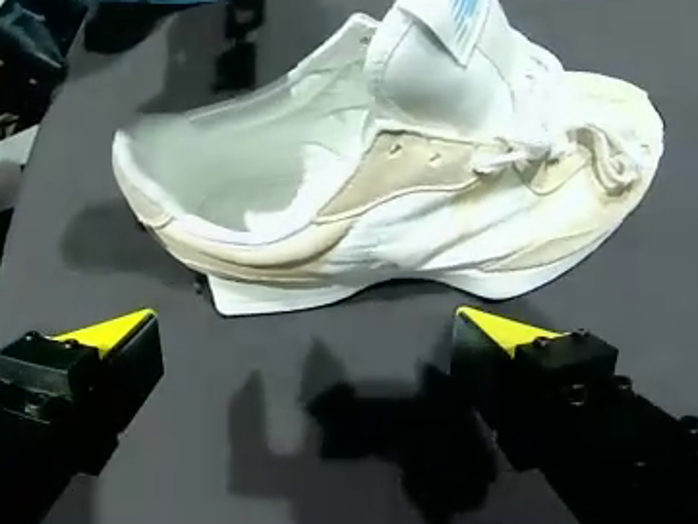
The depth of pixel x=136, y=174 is 14.0 cm.
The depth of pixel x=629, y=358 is 18.9 cm.
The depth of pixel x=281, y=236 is 15.5 cm.
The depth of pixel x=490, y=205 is 16.3 cm.
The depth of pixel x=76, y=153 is 30.9 cm.
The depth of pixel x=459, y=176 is 14.4 cm.
